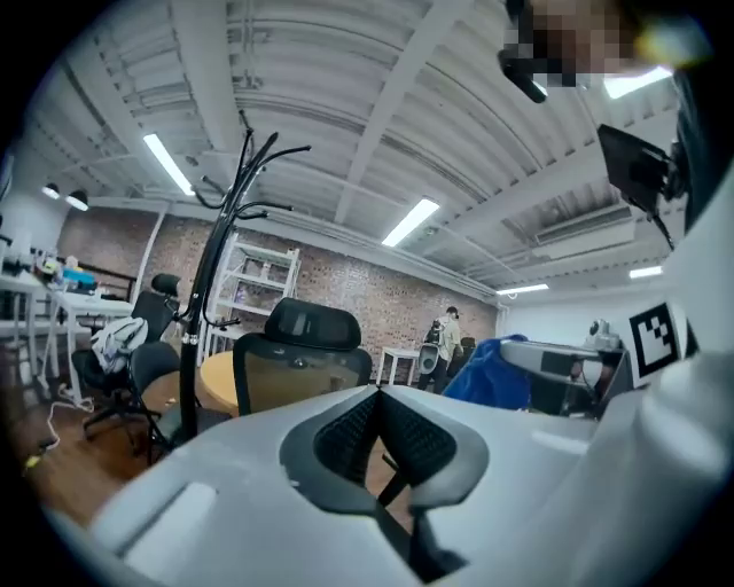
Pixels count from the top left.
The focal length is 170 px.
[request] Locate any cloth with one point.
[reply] <487, 372>
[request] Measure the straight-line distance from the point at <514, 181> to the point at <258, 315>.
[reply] approx 406 centimeters
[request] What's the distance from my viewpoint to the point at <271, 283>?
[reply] The depth is 213 centimeters.
